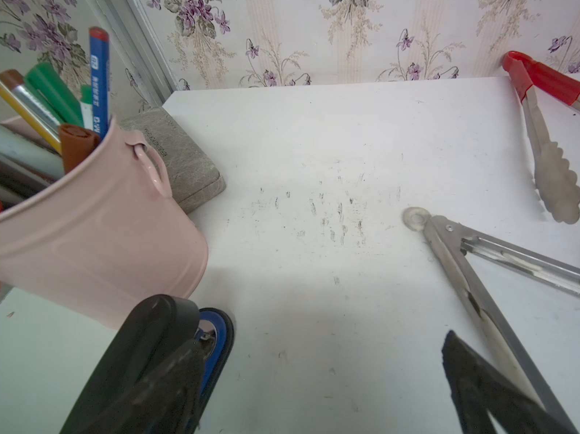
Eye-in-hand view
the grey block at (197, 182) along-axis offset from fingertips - 0.15 m
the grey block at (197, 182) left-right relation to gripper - left
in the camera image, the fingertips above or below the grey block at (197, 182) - below
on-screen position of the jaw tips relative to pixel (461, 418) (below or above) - above
